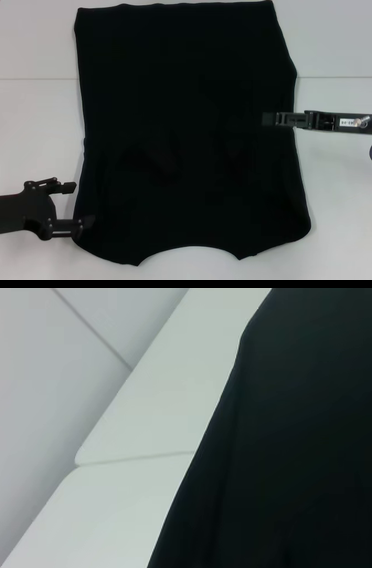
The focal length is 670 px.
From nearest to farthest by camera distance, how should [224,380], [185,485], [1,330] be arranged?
1. [185,485]
2. [224,380]
3. [1,330]

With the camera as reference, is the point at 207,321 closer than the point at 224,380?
No

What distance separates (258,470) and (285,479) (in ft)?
0.122

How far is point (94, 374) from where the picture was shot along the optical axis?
94.7cm

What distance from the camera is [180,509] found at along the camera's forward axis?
58.4 cm

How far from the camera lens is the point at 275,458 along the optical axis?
0.544 meters

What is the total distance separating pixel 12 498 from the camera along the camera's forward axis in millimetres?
870

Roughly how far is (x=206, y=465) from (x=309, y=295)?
0.234 m

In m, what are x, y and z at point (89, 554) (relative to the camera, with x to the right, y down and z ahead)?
(-0.094, 0.124, 0.658)

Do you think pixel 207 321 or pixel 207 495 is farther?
pixel 207 321

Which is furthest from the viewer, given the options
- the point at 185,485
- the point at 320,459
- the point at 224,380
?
the point at 224,380

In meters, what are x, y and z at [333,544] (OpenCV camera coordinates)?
(0.095, 0.075, 0.430)

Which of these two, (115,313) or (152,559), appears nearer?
(152,559)

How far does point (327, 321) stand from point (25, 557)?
16.44 inches

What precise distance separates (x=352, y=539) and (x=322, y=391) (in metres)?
0.174

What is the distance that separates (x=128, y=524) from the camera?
0.646 meters

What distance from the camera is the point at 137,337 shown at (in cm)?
99.2

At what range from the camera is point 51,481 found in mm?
902

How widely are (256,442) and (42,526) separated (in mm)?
325

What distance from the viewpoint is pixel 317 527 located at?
0.452 meters

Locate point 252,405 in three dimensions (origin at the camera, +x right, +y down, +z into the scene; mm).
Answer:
(63, -21, 630)

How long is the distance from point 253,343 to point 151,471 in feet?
0.579

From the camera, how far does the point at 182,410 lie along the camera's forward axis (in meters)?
0.740
